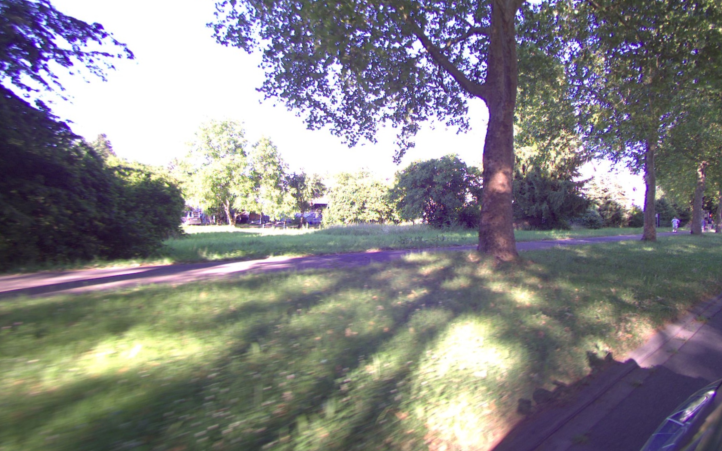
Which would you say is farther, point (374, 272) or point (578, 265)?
point (578, 265)

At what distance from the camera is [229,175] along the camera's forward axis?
50985 mm

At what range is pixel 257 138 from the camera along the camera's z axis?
47477 mm

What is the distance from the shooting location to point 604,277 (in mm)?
8652

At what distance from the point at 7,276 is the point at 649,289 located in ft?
38.3

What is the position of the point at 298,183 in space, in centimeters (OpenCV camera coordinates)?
(-822, -543, 5293)

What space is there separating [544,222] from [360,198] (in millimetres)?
21615

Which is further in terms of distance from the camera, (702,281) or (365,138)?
(365,138)

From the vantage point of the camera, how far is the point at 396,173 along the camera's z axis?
37.4 m

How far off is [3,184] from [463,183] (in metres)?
34.8

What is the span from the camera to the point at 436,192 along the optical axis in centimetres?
3503

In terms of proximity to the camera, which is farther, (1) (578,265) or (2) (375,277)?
(1) (578,265)

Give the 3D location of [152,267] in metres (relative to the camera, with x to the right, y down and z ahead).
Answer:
(-4.53, 0.87, 8.66)

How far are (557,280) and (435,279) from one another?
2546 millimetres

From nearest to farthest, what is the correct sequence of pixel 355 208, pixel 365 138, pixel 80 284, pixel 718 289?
pixel 80 284 → pixel 718 289 → pixel 365 138 → pixel 355 208

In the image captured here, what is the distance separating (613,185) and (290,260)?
70685 mm

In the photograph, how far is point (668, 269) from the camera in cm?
1017

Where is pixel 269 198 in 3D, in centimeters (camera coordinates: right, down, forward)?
(-1083, -304, 4716)

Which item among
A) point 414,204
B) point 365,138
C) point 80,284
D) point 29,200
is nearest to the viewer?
point 80,284

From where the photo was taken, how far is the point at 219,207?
57182 mm

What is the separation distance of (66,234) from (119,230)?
5.40ft

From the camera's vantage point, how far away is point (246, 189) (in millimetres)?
47319

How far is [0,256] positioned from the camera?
29.2 feet
